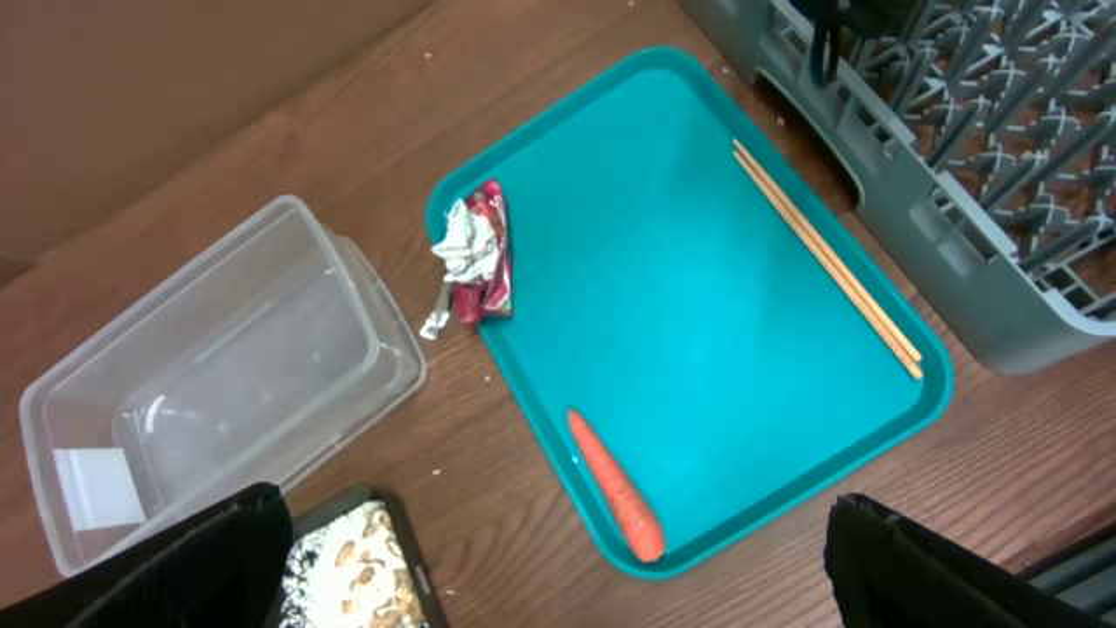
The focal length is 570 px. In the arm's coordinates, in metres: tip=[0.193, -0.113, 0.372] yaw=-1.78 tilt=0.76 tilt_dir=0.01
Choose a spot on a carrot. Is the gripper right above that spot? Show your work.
Carrot: at (637, 522)
Going straight down, the gripper lands at: (656, 489)
Offset right in the picture ≈ -0.014 m
Offset up in the picture ≈ -0.022 m
Picture right, in the arm's axes = (cos(yaw), sin(yaw)) = (cos(-1.78), sin(-1.78)) = (-0.208, -0.978)
Picture up, in the arm's axes = (-sin(yaw), cos(yaw)) = (0.978, -0.208)
Move = offset right * picture right + offset up * picture up = -0.014 * (-0.208, -0.978) + (-0.022) * (0.978, -0.208) = (-0.019, 0.018) m
Goal = tip + move = (0.193, -0.113) + (-0.019, 0.018) = (0.174, -0.095) m
Distance to move = sqrt((-0.019)^2 + 0.018^2) = 0.026 m
Lined up (within 0.02 m)? 0.026 >= 0.02, so no
